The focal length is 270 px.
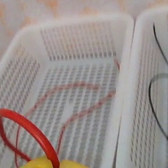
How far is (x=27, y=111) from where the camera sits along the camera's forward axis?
22.17 inches

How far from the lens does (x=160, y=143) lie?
0.433 metres

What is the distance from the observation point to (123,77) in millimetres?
419

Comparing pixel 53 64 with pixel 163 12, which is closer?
pixel 163 12

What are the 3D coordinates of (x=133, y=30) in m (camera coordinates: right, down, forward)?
(0.088, -0.097, 0.490)

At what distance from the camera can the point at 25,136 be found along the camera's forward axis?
0.524 meters

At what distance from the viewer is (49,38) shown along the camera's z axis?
0.602 meters

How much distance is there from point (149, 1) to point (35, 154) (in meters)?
0.354

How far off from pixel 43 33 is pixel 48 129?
217 mm

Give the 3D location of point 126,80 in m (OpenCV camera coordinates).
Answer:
(0.063, -0.005, 0.413)

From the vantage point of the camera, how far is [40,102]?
571 mm

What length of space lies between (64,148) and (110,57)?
22.2 centimetres

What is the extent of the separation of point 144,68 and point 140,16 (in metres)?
0.110

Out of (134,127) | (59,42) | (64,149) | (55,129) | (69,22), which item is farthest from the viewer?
(59,42)

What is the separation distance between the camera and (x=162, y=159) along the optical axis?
41.9 cm

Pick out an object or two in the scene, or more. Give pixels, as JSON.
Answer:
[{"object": "red cable", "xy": [27, 127]}]

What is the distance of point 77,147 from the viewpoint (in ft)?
1.565

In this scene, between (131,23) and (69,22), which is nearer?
(131,23)
